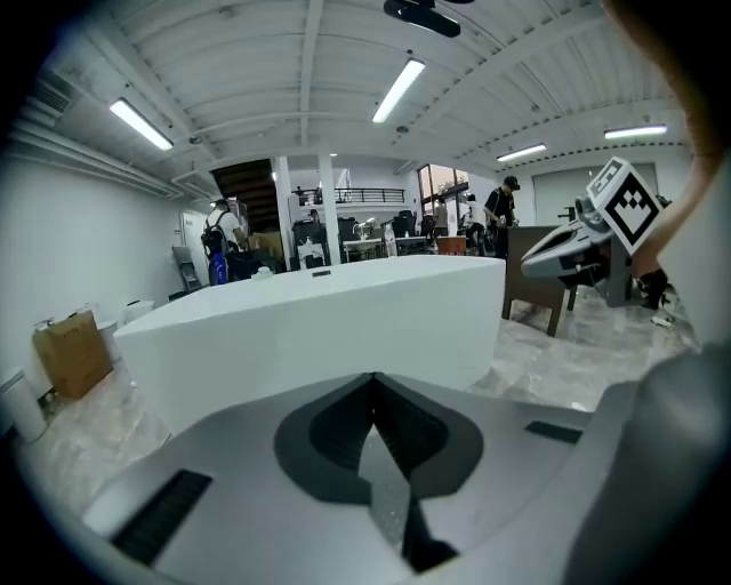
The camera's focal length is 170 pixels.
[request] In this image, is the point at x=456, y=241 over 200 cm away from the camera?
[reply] yes
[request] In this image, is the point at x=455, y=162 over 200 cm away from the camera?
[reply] yes
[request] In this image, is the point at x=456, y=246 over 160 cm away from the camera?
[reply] yes
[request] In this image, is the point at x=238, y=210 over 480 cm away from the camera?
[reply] no
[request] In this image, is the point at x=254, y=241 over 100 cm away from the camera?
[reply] yes
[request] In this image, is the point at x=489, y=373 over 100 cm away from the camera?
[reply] no
